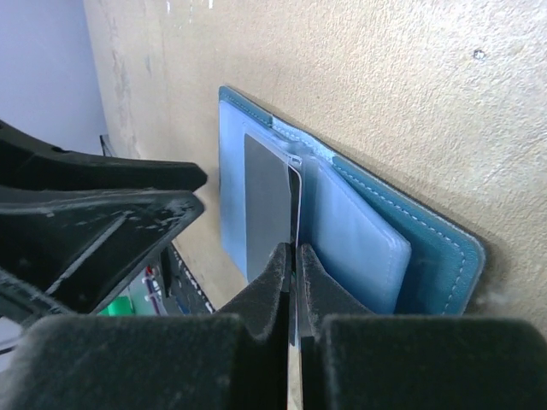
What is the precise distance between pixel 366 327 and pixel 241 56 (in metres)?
0.167

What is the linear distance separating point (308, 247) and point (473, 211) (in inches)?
2.37

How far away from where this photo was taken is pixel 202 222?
289mm

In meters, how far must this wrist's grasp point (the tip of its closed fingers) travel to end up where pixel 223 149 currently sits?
0.078

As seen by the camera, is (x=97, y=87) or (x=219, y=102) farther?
(x=97, y=87)

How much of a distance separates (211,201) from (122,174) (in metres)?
0.065

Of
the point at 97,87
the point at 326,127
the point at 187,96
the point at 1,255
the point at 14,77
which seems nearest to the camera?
the point at 326,127

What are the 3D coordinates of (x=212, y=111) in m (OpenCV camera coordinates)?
(-0.035, -0.055, 0.221)

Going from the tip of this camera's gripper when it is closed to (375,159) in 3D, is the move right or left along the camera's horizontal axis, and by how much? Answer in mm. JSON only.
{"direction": "right", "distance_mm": 23}

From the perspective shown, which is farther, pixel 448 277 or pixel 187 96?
pixel 187 96

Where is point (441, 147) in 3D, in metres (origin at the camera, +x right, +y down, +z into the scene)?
(0.043, -0.015, 0.093)

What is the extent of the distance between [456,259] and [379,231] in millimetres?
23

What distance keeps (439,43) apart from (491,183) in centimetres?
3.6

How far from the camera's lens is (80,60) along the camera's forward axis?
24.84 inches

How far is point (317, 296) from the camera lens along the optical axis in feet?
0.289

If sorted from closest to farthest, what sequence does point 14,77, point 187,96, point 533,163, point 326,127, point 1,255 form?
point 533,163 < point 326,127 < point 1,255 < point 187,96 < point 14,77

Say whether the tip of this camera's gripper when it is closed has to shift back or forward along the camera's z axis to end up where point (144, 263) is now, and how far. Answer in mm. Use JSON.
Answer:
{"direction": "forward", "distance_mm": 39}

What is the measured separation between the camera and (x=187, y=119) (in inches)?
10.42

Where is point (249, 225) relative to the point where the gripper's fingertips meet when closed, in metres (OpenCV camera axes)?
(-0.021, -0.007, 0.041)

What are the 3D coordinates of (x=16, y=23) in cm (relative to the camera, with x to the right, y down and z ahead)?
(-37.7, -26.7, 57.2)

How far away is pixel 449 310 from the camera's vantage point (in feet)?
0.311

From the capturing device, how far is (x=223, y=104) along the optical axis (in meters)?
0.190

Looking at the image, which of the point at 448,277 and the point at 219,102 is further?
the point at 219,102

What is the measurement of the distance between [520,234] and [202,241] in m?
0.253

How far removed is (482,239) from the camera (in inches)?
3.47

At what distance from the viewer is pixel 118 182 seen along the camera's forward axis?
213mm

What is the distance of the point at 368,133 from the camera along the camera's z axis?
0.115m
